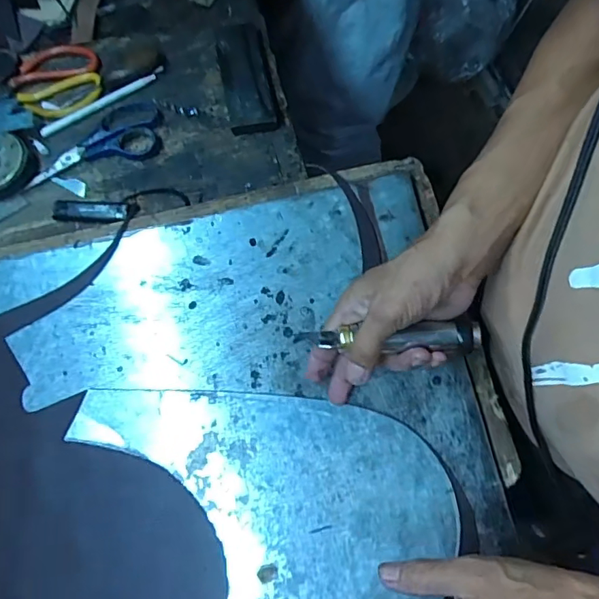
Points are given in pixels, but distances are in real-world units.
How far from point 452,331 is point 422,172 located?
7.52 inches

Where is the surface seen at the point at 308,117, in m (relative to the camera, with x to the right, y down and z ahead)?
(0.019, -0.413, 1.152)

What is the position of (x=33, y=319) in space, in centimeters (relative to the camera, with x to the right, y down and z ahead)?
(-25.1, 1.9, 48.0)

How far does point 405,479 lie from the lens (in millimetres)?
418

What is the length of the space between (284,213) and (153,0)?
0.377m

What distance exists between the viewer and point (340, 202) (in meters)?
0.491

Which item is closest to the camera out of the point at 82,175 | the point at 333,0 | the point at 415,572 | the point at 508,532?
the point at 415,572

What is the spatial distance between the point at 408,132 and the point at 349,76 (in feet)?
1.763

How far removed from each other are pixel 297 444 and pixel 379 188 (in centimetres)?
25.0

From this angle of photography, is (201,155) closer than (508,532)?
No

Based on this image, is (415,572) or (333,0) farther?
(333,0)

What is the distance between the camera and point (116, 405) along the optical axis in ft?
1.472

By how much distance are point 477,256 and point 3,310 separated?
16.79 inches

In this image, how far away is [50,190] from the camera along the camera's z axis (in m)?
0.546

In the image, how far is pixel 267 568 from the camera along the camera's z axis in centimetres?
40.3

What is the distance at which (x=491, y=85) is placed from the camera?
5.233ft

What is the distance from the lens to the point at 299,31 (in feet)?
3.454

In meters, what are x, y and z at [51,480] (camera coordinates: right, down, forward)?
(-0.210, 0.153, 0.430)

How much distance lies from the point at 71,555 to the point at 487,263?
1.320 ft

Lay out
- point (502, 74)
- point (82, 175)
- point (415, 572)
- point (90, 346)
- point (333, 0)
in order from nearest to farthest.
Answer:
point (415, 572) < point (90, 346) < point (82, 175) < point (333, 0) < point (502, 74)

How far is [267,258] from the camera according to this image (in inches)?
19.08

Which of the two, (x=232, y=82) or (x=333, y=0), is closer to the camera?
(x=232, y=82)

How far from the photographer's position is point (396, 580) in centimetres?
34.1
